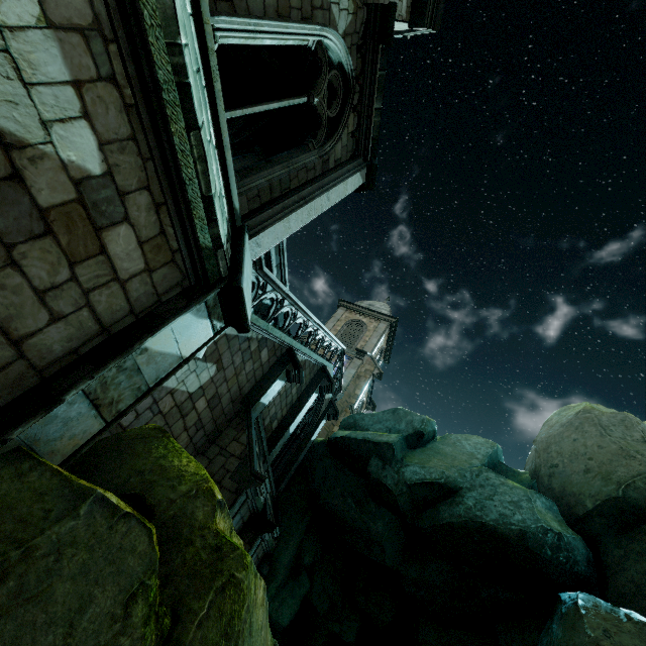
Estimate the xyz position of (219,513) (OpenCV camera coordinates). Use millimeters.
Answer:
(-1120, 2059, 3496)

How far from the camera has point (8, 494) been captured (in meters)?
2.33

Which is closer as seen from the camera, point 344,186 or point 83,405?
point 83,405

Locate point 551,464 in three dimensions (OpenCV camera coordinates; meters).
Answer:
(7.22, 4.48, 10.20)

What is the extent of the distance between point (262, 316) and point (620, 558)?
10810 mm

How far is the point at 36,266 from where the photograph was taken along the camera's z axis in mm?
2596

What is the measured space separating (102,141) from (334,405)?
1487cm

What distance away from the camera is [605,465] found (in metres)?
8.88

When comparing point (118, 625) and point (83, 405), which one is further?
point (83, 405)

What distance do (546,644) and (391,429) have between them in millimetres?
6877

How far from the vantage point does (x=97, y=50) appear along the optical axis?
248cm

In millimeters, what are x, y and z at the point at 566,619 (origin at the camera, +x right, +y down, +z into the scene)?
(5840, 7097, 7738)

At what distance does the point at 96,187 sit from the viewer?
2785 mm

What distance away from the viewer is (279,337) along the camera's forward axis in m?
9.28

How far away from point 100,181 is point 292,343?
771 centimetres

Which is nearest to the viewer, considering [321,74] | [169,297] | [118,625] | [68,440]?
[118,625]

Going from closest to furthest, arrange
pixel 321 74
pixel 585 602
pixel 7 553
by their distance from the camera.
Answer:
1. pixel 7 553
2. pixel 321 74
3. pixel 585 602

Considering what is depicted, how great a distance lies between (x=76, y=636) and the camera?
2.03 metres

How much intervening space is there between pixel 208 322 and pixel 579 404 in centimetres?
1337

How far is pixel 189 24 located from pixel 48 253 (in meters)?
2.68

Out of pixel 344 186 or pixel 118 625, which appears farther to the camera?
pixel 344 186

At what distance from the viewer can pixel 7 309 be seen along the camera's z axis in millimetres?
2516

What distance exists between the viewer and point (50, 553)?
2145 mm
